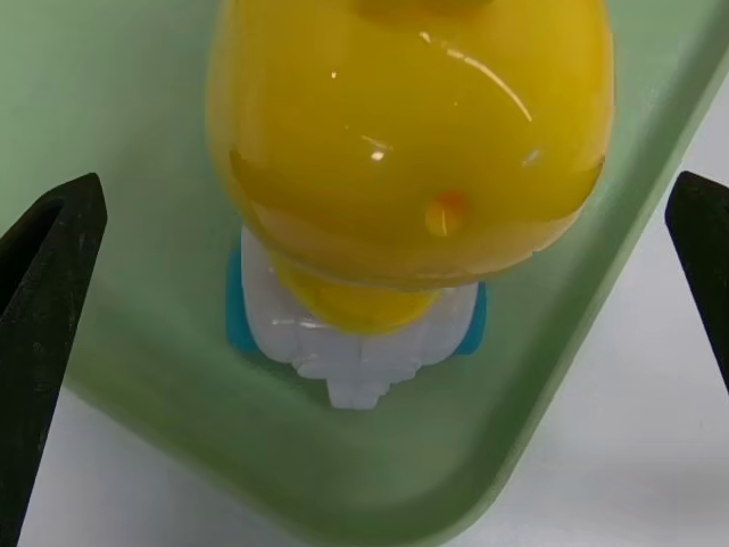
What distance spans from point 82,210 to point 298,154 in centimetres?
4.7

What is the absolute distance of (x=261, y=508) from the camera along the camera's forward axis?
0.175 metres

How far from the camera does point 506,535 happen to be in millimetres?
182

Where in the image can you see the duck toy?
(406, 76)

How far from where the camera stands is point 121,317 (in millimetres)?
177

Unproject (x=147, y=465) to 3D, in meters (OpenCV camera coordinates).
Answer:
(-0.052, 0.045, 0.175)

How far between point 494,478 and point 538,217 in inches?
4.37

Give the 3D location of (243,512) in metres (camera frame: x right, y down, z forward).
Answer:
(-0.029, 0.056, 0.176)

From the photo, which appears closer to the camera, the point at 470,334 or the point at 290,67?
the point at 290,67

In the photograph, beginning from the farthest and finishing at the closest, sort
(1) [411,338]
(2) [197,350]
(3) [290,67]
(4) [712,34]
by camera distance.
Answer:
(4) [712,34], (2) [197,350], (1) [411,338], (3) [290,67]

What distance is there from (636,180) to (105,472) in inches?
5.94

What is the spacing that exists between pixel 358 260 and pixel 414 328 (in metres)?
0.065

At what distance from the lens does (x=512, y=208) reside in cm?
7.9

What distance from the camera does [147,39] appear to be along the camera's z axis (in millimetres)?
186

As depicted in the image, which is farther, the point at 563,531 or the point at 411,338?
the point at 563,531

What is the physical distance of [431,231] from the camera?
8.0 cm

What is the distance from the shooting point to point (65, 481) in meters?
0.172

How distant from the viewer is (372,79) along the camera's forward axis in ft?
0.239
